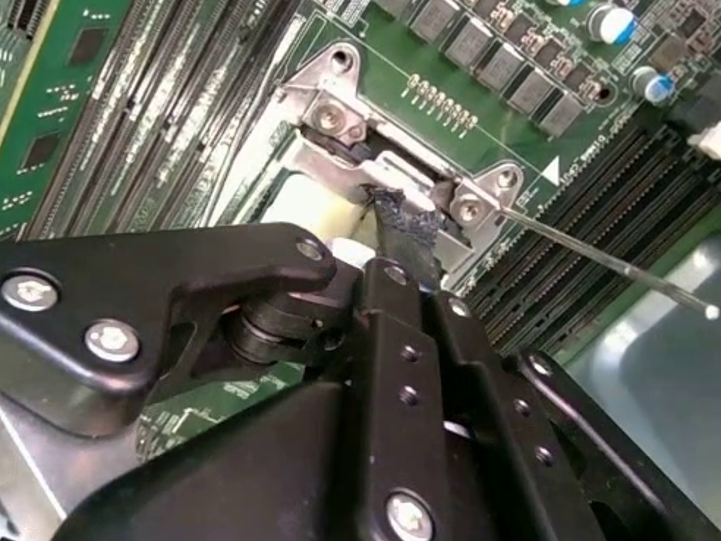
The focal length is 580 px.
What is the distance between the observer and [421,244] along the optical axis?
0.492ft

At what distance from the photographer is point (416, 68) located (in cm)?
14.9

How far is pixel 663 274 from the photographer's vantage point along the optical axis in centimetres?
18.1

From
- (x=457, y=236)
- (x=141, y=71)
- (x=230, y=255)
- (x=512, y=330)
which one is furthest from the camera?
(x=512, y=330)

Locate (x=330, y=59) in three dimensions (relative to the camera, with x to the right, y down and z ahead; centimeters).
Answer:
(-0.8, -5.3, 14.6)

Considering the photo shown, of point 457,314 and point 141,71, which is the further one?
point 141,71

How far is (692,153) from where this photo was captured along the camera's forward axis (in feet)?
0.483

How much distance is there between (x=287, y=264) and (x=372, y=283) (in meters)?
0.018

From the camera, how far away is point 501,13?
0.464 feet

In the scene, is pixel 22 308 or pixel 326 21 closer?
pixel 22 308

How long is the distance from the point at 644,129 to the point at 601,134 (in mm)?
11

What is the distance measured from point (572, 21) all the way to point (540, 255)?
0.216 ft

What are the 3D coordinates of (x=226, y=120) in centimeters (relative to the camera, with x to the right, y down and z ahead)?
(-3.5, -4.0, 15.3)

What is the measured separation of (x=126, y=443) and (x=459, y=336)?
0.066 meters

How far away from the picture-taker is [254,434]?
72 mm

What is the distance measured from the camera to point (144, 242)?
0.089 metres

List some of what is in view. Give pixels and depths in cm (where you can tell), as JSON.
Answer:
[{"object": "hinge plate", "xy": [337, 113], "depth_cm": 14.9}, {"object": "thin locking lever rod", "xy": [611, 267]}]

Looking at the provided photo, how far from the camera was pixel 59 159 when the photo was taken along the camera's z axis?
0.152 meters
